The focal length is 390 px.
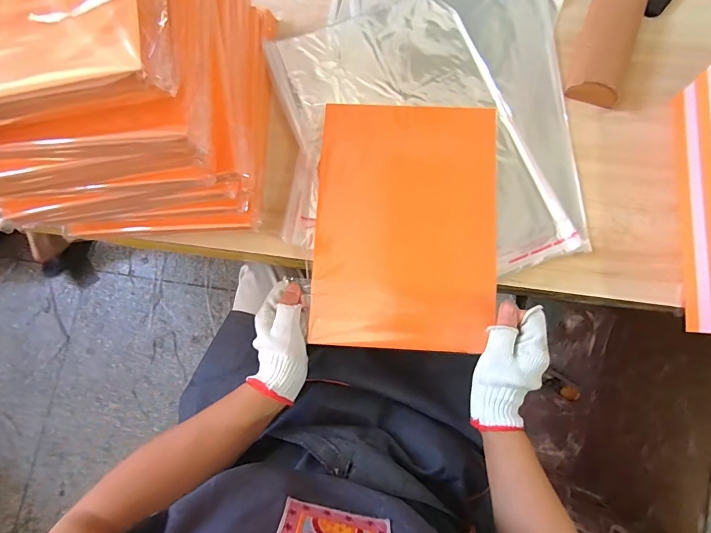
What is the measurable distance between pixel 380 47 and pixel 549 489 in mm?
557

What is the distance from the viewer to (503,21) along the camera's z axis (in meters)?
0.546

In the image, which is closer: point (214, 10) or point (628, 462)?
point (214, 10)

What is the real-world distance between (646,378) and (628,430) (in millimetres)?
140

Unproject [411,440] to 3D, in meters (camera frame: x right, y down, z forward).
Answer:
(0.067, 0.206, 0.451)

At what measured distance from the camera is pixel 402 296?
0.464 m

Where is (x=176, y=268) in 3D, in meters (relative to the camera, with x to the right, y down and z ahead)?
(-0.559, 0.009, 1.248)

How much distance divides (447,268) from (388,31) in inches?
13.30

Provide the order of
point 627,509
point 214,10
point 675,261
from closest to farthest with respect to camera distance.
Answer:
point 214,10 → point 675,261 → point 627,509

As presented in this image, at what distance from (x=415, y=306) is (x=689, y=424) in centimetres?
76.9

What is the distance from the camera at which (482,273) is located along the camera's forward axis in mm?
437

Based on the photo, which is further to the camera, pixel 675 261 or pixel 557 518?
pixel 675 261

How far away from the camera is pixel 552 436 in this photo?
3.659 ft

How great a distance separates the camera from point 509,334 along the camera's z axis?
39.0 centimetres

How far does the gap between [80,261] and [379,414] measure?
1.182 meters

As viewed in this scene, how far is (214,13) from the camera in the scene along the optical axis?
1.258ft

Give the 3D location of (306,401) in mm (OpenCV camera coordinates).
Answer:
(-60, 170, 485)

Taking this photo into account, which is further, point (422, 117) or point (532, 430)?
point (532, 430)

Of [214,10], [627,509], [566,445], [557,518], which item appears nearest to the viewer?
[557,518]

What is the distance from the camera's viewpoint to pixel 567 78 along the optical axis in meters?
0.503

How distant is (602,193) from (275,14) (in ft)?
1.611

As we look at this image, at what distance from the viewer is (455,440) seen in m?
0.447

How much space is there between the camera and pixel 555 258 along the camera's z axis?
0.445 meters
